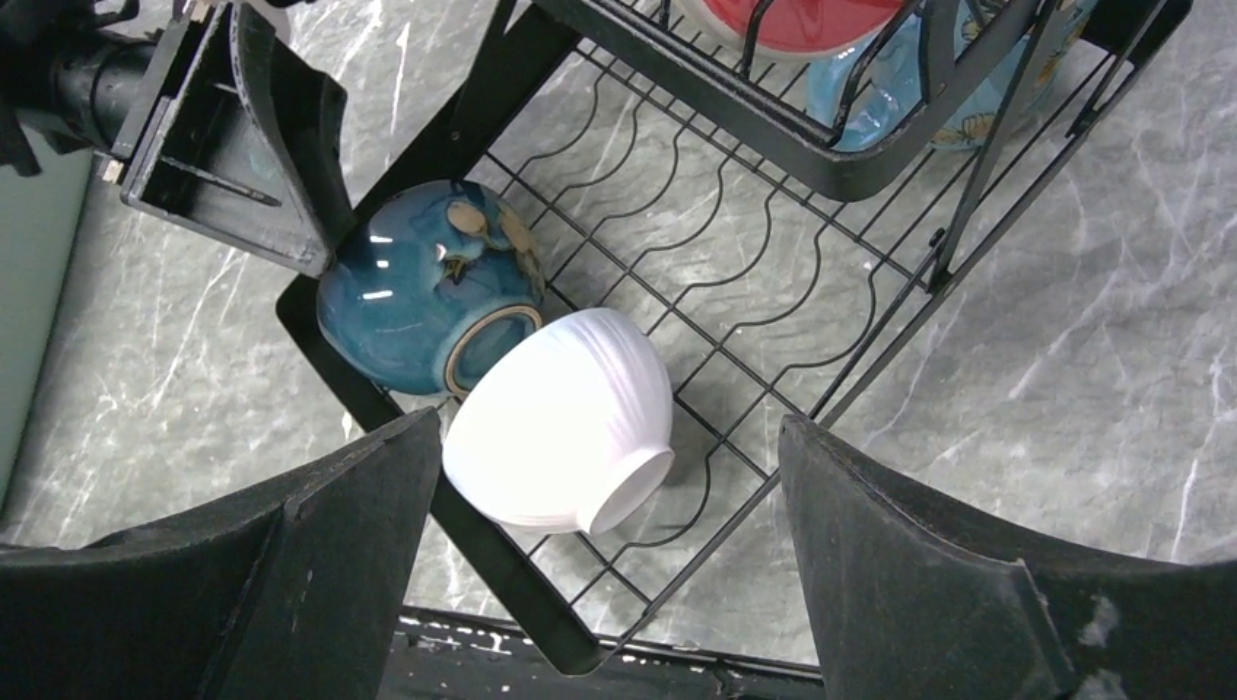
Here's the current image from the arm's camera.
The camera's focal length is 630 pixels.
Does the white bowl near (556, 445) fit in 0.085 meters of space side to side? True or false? false
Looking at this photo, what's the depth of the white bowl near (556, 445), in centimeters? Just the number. 26.6
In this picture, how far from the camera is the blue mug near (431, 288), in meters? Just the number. 0.293
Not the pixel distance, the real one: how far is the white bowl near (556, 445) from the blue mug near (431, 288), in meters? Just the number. 0.096
